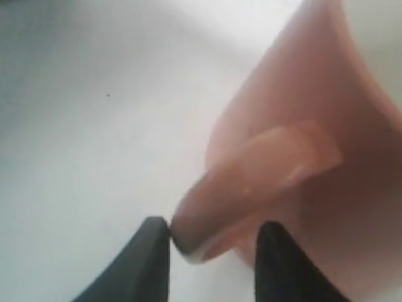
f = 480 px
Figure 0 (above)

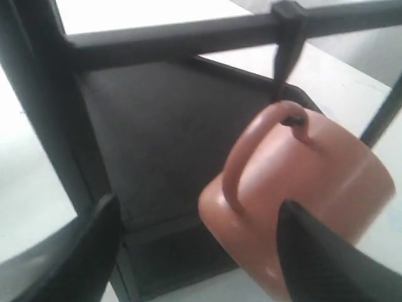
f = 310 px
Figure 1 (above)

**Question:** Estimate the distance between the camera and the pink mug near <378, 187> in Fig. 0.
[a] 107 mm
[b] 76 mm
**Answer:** a

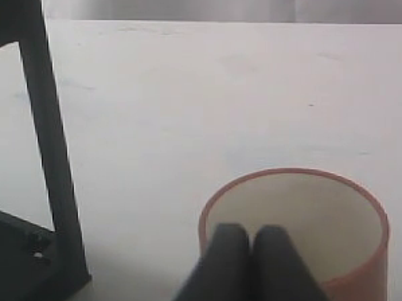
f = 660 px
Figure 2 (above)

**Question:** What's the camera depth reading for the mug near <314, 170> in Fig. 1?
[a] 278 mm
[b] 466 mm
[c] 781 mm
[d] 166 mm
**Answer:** d

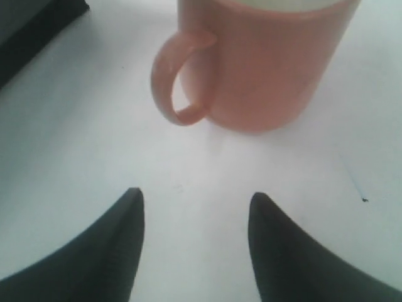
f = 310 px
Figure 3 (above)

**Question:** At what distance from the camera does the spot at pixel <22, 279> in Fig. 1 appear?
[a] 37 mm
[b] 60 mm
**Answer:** b

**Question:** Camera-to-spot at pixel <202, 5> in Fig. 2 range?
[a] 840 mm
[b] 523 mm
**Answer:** a

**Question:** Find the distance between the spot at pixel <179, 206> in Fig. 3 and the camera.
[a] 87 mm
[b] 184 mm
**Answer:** b

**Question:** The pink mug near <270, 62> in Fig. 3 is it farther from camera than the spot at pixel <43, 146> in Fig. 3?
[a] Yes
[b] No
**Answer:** b

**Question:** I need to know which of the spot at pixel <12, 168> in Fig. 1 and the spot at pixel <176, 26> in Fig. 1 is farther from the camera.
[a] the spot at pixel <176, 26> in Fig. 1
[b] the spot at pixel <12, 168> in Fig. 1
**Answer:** b

